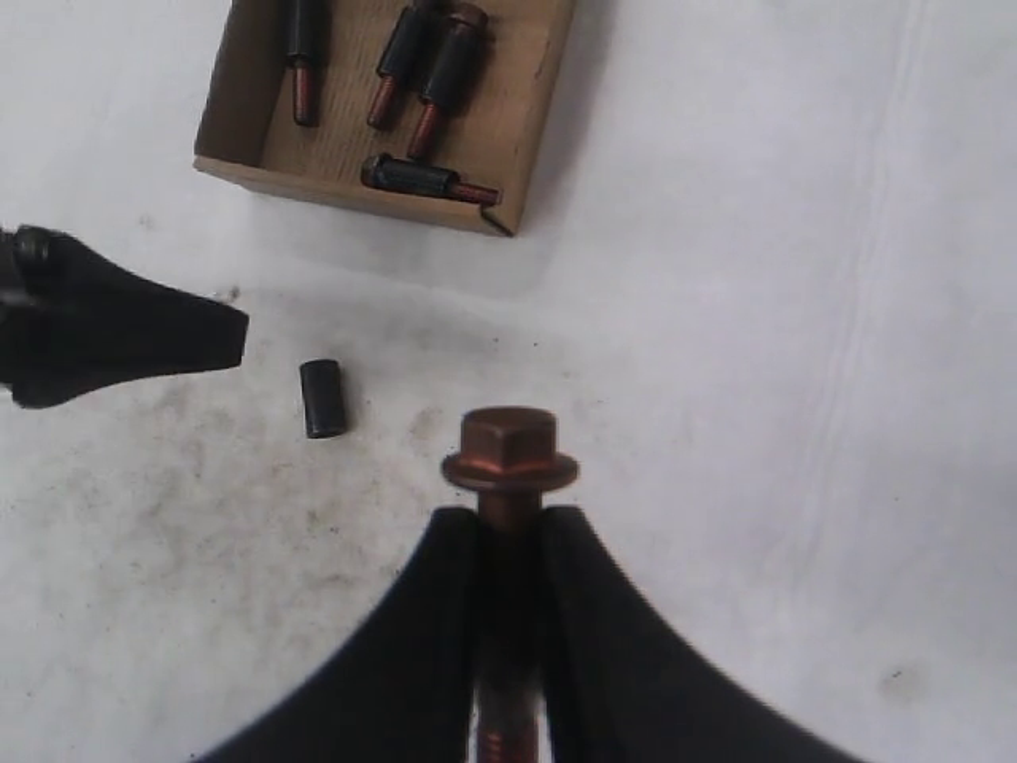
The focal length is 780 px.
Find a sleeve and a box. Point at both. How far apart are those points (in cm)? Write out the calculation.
Sleeve: at (321, 399), depth: about 35.3 cm
Box: at (224, 96), depth: about 37.9 cm
Offset in the image plane: about 15.4 cm
Depth offset = 37.9 - 35.3 = 2.6 cm
Straight-line distance = sqrt(offset in the image plane^2 + depth offset^2) = sqrt(15.4^2 + 2.6^2) = 15.6 cm
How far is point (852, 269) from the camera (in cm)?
30.5
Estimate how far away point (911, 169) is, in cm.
30.5
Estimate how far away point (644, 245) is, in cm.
33.4
